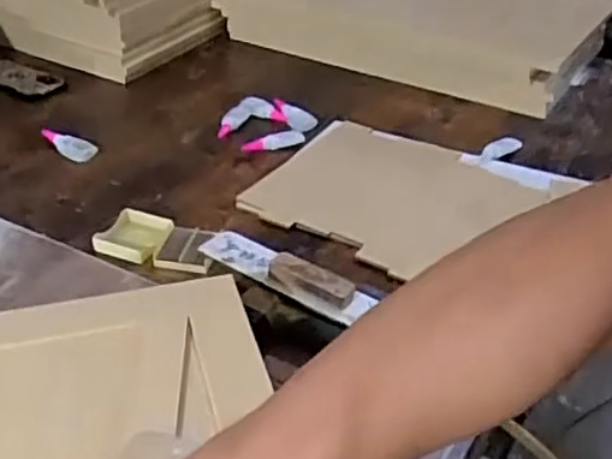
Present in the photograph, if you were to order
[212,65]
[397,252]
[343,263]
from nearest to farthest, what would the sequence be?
[343,263]
[397,252]
[212,65]

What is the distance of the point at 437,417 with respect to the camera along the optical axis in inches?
12.76

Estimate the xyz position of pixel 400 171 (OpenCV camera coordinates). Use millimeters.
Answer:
(142, -87, 1117)

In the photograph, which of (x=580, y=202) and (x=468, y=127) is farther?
(x=468, y=127)

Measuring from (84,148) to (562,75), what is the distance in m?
0.811

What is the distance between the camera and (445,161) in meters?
1.130

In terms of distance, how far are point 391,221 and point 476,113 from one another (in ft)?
0.979

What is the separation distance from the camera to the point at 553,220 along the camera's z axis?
1.129 ft

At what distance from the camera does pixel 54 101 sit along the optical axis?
4.180 ft

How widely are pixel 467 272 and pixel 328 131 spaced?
2.805ft

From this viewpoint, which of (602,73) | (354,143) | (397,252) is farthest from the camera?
(602,73)

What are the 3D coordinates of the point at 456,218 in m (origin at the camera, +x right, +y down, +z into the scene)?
(0.213, -0.016, 1.060)

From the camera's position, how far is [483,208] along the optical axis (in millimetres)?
1060

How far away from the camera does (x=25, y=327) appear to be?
66.8 centimetres

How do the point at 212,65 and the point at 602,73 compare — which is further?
the point at 212,65

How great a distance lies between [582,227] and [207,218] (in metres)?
0.705

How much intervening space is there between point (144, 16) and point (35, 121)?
285 millimetres

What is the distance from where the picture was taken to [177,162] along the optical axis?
45.08 inches

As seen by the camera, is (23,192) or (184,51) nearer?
(23,192)

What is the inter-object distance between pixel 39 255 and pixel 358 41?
811mm

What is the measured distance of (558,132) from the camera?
1.172 metres

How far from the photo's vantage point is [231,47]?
5.045 ft

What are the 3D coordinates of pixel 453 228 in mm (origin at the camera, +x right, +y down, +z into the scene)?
(209, -1, 1057)
